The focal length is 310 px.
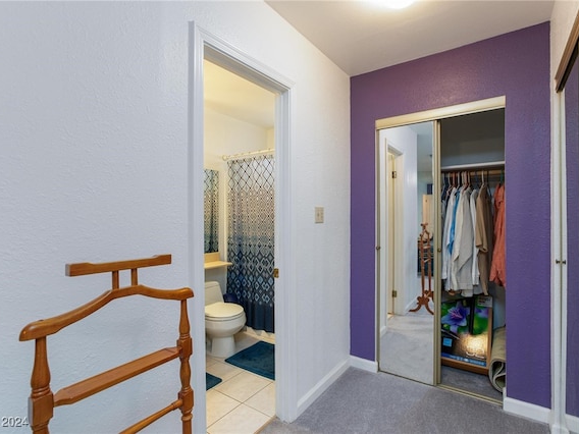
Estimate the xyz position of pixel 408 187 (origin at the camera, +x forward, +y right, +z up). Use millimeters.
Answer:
(2423, 946, 231)

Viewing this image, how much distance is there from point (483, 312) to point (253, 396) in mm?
1858

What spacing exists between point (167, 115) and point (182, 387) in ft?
3.47

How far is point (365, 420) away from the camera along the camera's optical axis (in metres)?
1.88

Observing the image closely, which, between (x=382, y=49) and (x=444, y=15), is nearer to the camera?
(x=444, y=15)

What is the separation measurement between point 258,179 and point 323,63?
52.2 inches

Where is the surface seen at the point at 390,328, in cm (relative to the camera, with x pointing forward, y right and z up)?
(253, 84, -92)

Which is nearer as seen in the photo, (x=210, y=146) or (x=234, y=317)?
(x=234, y=317)

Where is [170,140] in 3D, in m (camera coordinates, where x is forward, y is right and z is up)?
(1.27, -0.49, 0.32)

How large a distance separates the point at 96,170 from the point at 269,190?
6.86 ft

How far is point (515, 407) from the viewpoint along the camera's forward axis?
1915mm

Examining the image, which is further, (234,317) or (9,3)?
(234,317)

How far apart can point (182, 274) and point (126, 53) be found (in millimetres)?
869

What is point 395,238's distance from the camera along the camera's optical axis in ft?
8.26

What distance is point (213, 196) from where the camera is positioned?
342 centimetres

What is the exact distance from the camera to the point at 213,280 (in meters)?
3.35

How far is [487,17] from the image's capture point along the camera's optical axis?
179cm

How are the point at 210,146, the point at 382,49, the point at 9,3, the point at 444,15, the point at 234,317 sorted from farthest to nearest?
the point at 210,146 > the point at 234,317 > the point at 382,49 > the point at 444,15 > the point at 9,3

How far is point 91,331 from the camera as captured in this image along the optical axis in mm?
1041

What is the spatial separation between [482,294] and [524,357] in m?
0.53

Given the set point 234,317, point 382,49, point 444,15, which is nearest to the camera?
point 444,15

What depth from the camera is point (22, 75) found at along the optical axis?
35.3 inches

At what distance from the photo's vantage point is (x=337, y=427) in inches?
72.2
